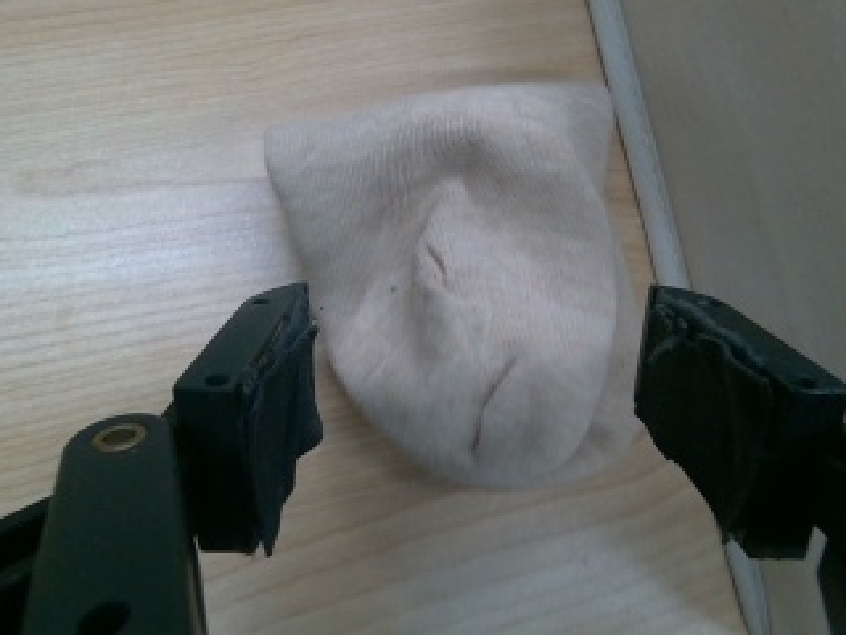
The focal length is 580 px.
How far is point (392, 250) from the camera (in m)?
0.122
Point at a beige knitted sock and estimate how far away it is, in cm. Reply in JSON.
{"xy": [442, 189], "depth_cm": 11.9}
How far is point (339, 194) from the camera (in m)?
0.123
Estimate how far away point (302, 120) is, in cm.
14.9
